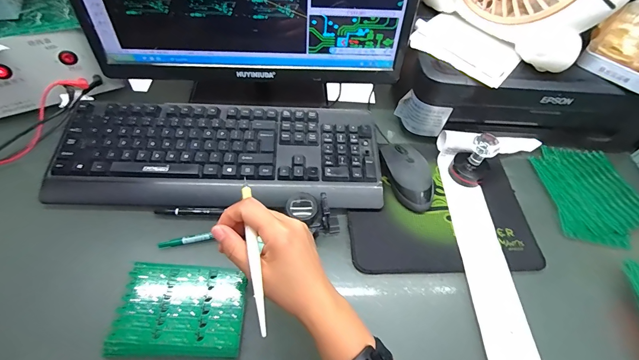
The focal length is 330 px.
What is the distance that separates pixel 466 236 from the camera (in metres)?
0.441

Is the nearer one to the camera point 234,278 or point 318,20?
point 234,278

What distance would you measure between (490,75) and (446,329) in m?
0.328

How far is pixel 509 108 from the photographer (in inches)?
19.13

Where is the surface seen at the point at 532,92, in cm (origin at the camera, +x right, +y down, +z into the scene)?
(30.3, -12.4, 46.3)

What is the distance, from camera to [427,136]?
1.729 feet

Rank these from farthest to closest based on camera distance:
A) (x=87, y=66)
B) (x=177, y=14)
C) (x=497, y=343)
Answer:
(x=87, y=66)
(x=177, y=14)
(x=497, y=343)

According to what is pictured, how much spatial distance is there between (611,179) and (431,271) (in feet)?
1.164

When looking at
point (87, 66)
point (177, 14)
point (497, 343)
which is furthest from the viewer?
point (87, 66)

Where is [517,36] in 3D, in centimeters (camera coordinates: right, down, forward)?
(27.4, -19.8, 45.2)

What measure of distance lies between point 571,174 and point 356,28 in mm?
400

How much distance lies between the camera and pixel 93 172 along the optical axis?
16.69 inches

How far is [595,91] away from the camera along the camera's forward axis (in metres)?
0.453

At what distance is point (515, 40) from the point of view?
1.501 feet

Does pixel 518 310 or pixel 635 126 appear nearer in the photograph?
pixel 518 310

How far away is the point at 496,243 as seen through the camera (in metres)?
0.435

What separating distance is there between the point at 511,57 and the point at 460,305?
0.352 meters

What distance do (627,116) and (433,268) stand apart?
38.4 centimetres

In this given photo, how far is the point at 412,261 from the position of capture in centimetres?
41.3

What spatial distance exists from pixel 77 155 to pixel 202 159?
163mm

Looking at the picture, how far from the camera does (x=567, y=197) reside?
0.487 metres

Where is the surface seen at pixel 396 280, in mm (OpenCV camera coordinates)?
(93, 122, 397)

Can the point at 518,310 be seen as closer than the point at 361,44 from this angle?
Yes
